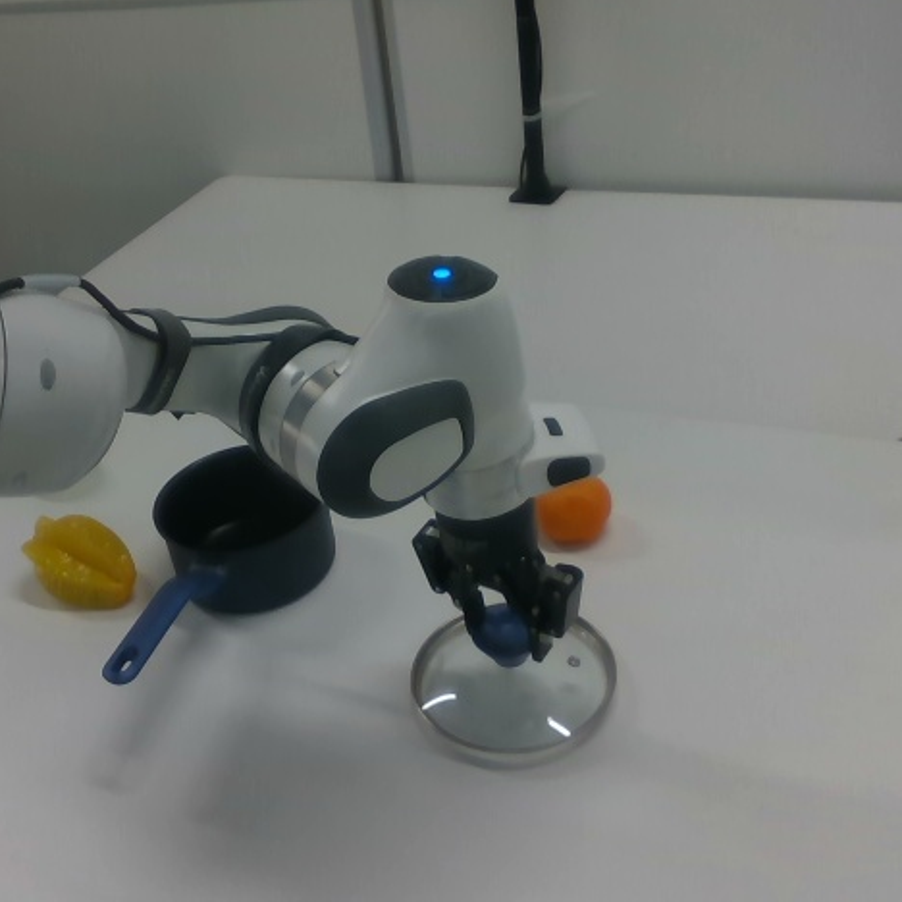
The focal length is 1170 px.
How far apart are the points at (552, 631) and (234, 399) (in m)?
0.309
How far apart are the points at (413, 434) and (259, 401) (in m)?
0.111
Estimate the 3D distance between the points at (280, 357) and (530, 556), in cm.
24.9
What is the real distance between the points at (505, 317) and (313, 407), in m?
0.135
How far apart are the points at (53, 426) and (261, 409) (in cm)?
20.8
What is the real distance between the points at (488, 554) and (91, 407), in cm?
36.3
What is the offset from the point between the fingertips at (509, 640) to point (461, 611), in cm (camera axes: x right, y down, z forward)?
-3.9, -2.3, 0.4
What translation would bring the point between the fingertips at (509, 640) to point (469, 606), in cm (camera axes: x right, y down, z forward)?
-3.4, -3.0, -1.0
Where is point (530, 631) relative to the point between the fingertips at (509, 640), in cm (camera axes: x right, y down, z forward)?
1.0, -1.6, -5.0
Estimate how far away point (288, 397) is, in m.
0.736
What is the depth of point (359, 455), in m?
0.703
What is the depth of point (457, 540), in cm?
84.6
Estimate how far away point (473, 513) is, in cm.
81.2
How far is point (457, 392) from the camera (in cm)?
73.0
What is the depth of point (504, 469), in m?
0.791
